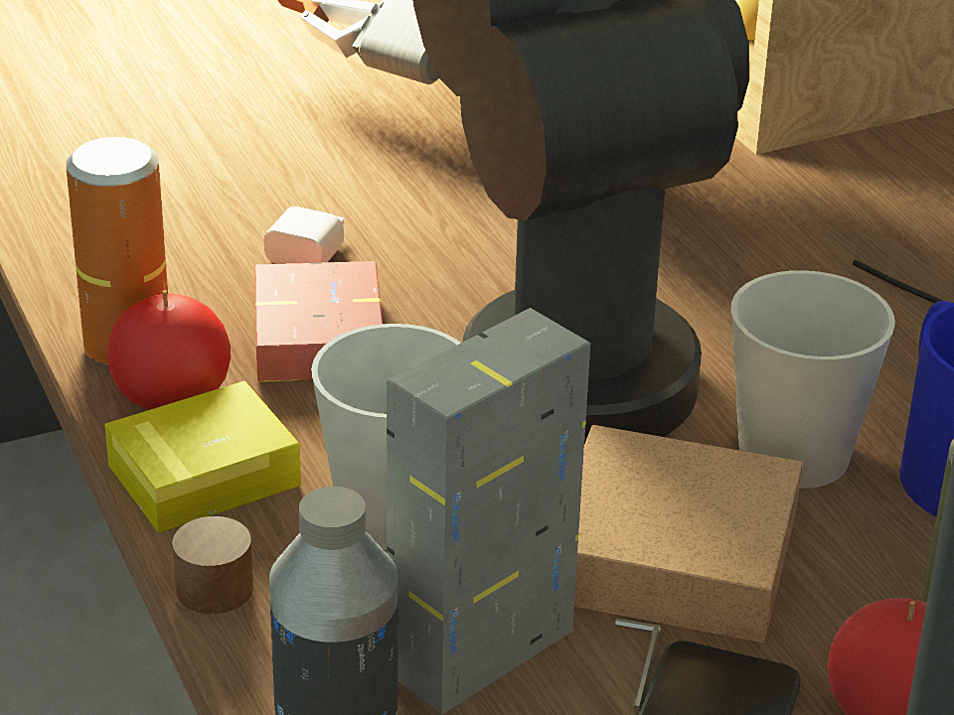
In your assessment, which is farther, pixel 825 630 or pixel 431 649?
pixel 825 630

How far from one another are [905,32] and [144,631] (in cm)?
92.6

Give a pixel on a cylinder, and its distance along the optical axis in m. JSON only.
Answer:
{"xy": [213, 564], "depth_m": 1.093}

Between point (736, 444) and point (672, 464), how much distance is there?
9.0cm

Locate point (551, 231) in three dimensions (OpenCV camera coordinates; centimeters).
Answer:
(4.1, -7.0, 118.5)

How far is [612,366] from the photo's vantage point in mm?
1231

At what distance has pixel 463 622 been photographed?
1029 mm

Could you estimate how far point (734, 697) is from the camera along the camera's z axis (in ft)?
3.461

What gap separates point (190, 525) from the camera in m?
1.118

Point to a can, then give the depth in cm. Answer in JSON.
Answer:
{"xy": [114, 233], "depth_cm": 123.3}

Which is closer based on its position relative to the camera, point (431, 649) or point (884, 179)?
point (431, 649)

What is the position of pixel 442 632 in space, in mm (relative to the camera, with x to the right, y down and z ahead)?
(-16, 131, 1021)

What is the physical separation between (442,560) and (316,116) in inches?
25.04

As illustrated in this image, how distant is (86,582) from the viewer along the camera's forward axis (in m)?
2.071

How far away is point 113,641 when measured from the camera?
200.3 cm

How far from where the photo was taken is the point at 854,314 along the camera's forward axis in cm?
121.2

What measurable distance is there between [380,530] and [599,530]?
0.393 ft

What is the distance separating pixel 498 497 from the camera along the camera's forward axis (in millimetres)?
1004

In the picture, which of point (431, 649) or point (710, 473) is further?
point (710, 473)
